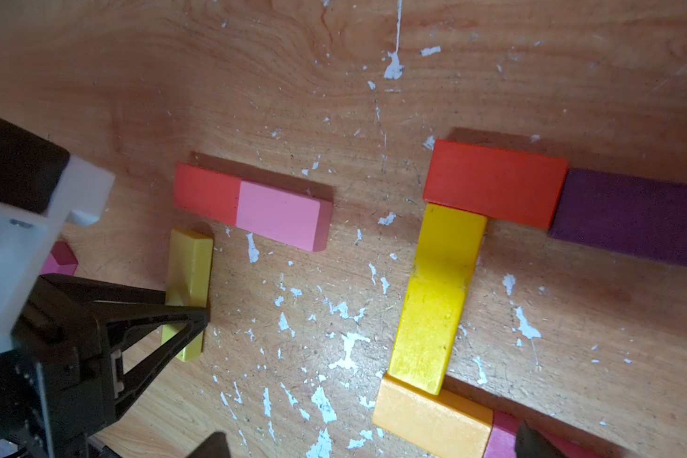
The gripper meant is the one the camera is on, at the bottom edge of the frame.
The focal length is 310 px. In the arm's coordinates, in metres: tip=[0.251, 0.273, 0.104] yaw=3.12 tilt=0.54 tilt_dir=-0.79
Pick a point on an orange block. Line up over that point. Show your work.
Orange block: at (432, 419)
Going straight down, the gripper lands at: (432, 359)
Offset right in the image ≈ 0.001 m
Offset up in the image ≈ -0.030 m
Image right, in the arm's axes = (cos(yaw), sin(yaw)) = (cos(3.12), sin(3.12)) = (-1.000, 0.022)
Image up, in the arm's axes = (-sin(yaw), cos(yaw)) = (-0.022, -1.000)
Move = offset right · image right + offset up · image up = 0.001 · (-1.000, 0.022) + (-0.030) · (-0.022, -1.000) = (0.000, 0.030) m
New position = tip + move = (0.251, 0.273) + (0.000, 0.030) = (0.251, 0.303) m
Distance to move = √(0.000² + 0.030²) = 0.030 m
Lined up before the move (within 0.02 m)? 0.030 ≥ 0.02, so no
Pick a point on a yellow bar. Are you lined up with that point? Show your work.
Yellow bar: at (437, 295)
Going straight down, the gripper lands at: (432, 359)
Offset right in the image ≈ 0.001 m
Offset up in the image ≈ 0.032 m
Image right, in the arm's axes = (cos(yaw), sin(yaw)) = (cos(3.12), sin(3.12)) = (-1.000, 0.022)
Image up, in the arm's axes = (-sin(yaw), cos(yaw)) = (-0.022, -1.000)
Move = offset right · image right + offset up · image up = 0.001 · (-1.000, 0.022) + 0.032 · (-0.022, -1.000) = (-0.002, -0.032) m
New position = tip + move = (0.251, 0.273) + (-0.002, -0.032) = (0.249, 0.241) m
Distance to move = √((-0.002)² + (-0.032)²) = 0.032 m
Lined up (within 0.02 m)? 0.032 ≥ 0.02, so no
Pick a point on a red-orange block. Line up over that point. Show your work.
Red-orange block: at (493, 182)
Going straight down, the gripper lands at: (432, 359)
Offset right in the image ≈ 0.026 m
Offset up in the image ≈ 0.084 m
Image right, in the arm's axes = (cos(yaw), sin(yaw)) = (cos(3.12), sin(3.12)) = (-1.000, 0.022)
Image up, in the arm's axes = (-sin(yaw), cos(yaw)) = (-0.022, -1.000)
Move = offset right · image right + offset up · image up = 0.026 · (-1.000, 0.022) + 0.084 · (-0.022, -1.000) = (-0.028, -0.083) m
New position = tip + move = (0.251, 0.273) + (-0.028, -0.083) = (0.223, 0.190) m
Distance to move = √((-0.028)² + (-0.083)²) = 0.088 m
Lined up before the move (within 0.02 m)? 0.088 ≥ 0.02, so no
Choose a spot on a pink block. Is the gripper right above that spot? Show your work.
Pink block: at (282, 216)
Going straight down, the gripper lands at: (432, 359)
Offset right in the image ≈ -0.094 m
Offset up in the image ≈ 0.071 m
Image right, in the arm's axes = (cos(yaw), sin(yaw)) = (cos(3.12), sin(3.12)) = (-1.000, 0.022)
Image up, in the arm's axes = (-sin(yaw), cos(yaw)) = (-0.022, -1.000)
Move = offset right · image right + offset up · image up = -0.094 · (-1.000, 0.022) + 0.071 · (-0.022, -1.000) = (0.092, -0.073) m
New position = tip + move = (0.251, 0.273) + (0.092, -0.073) = (0.343, 0.200) m
Distance to move = √(0.092² + (-0.073)²) = 0.117 m
Lined up (within 0.02 m)? 0.117 ≥ 0.02, so no
